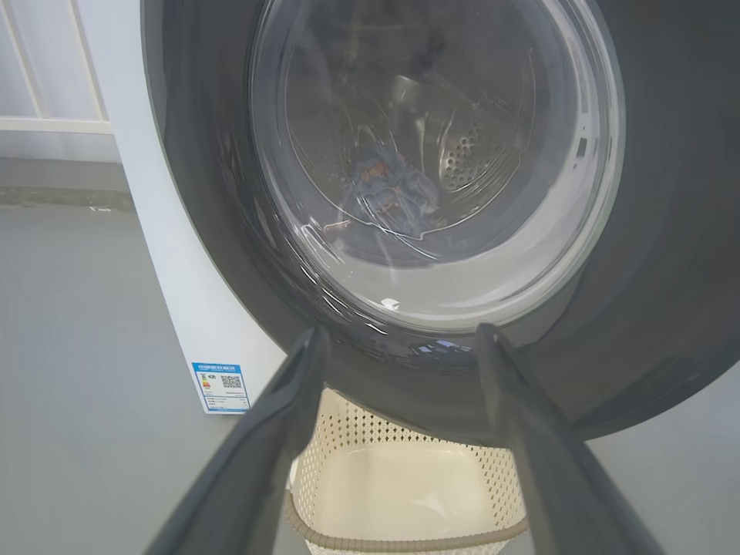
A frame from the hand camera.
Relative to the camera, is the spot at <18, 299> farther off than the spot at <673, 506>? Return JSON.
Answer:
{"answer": true}
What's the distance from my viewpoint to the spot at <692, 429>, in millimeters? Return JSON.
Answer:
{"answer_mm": 588}
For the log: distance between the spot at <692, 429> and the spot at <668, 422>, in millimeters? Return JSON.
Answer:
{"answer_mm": 42}
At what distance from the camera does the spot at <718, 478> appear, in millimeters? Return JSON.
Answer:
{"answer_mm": 515}
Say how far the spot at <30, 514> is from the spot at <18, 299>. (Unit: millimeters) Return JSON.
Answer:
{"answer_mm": 514}
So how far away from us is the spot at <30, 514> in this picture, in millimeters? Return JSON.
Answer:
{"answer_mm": 506}
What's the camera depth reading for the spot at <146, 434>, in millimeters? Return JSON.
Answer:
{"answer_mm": 608}
